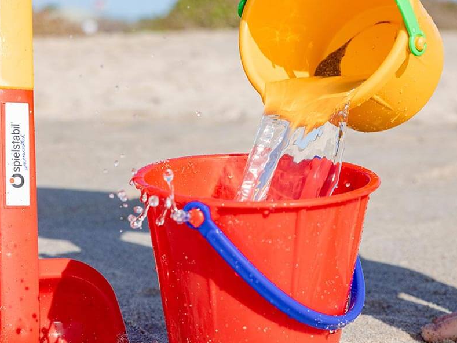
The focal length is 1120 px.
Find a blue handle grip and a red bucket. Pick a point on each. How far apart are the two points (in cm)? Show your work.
Blue handle grip: pixel (270, 287), depth ≈ 75.5 cm
Red bucket: pixel (255, 283), depth ≈ 75.5 cm
Gap across the image ≈ 1.1 cm
Depth gap = 75.5 − 75.5 = 0.0 cm
Straight-line distance = √(gap across the image² + depth gap²) = √(1.1² + 0.0²) = 1.1 cm
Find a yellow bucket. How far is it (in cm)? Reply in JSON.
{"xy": [340, 29], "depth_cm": 97.3}
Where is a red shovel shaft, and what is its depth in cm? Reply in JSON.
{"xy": [14, 224], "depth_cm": 87.0}
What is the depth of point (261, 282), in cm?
75.3
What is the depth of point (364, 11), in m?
0.958
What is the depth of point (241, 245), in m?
0.760
